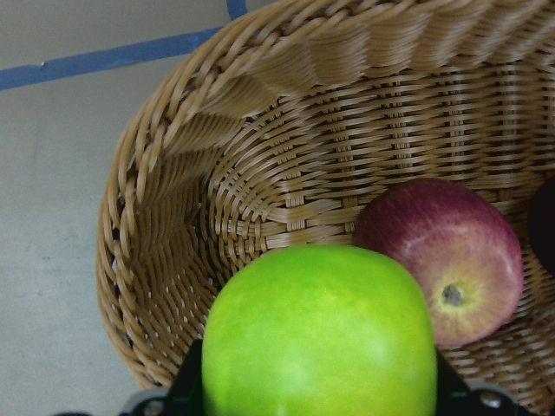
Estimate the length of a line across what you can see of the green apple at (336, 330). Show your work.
Physical span ≈ 7.5 cm
Edges: (205, 330), (432, 330)
Apparent span = 432 - 205 = 227 px
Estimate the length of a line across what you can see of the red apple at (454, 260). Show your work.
Physical span ≈ 8.2 cm
Edges: (393, 187), (505, 322)
Apparent span = √((505 - 393)² + (322 - 187)²) = 175 px
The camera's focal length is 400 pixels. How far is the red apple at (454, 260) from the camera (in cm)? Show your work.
Distance = focal length · physical span / apparent span = 400 · 8.2 / 175 = 18.7 cm
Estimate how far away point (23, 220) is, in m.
0.234
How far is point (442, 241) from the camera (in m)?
0.175
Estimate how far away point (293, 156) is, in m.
0.222
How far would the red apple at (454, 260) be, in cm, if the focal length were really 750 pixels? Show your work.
Distance = focal length · physical span / apparent span = 750 · 8.2 / 175 = 35.1 cm
